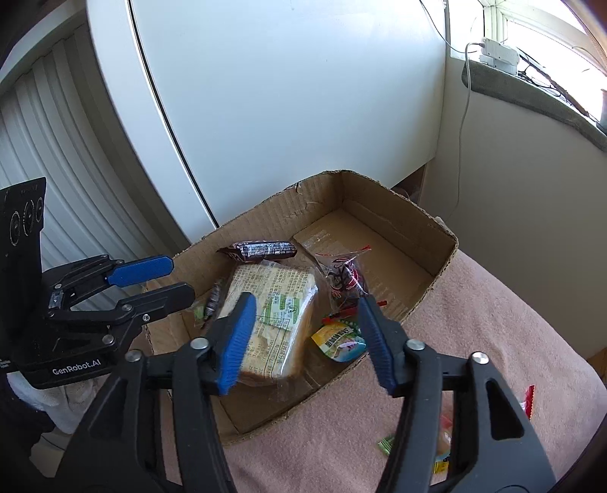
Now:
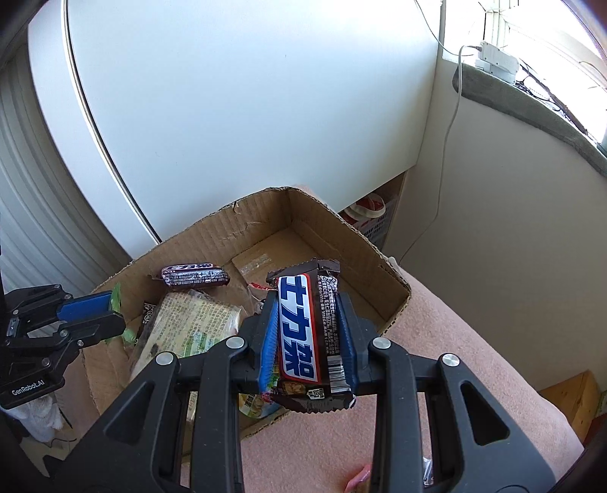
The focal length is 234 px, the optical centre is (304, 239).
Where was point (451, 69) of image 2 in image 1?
[459, 66]
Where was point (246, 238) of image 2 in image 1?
[306, 217]
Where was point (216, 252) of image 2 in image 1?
[280, 230]
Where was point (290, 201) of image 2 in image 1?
[343, 183]
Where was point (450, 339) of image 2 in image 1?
[489, 291]
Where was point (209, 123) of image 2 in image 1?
[267, 117]
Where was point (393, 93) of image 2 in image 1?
[412, 92]
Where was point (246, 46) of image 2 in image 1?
[296, 51]
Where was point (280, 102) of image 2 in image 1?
[323, 100]
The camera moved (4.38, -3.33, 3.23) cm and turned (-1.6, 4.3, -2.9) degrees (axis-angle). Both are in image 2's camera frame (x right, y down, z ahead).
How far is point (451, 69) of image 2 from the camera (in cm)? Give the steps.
Same point in image 1: (459, 66)
Lens distortion: too large to triangulate
Estimated depth ≈ 33.5 cm
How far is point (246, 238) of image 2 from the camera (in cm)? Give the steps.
Same point in image 1: (306, 217)
Lens distortion: small
With the camera's turn undone = (306, 217) rotated by (1.6, -4.3, 2.9) degrees = (290, 210)
Parallax in x = 290 - 246 = 44 px
Pixels from centre = 290 - 304 = -14 px
Depth = (focal length × move right - pixels from centre × move ahead) / parallax = (234 × 4.38 - (-14) × 3.23) / 44 = (1024.92 - (-45.22)) / 44 = 1070.14 / 44 = 24.3 cm
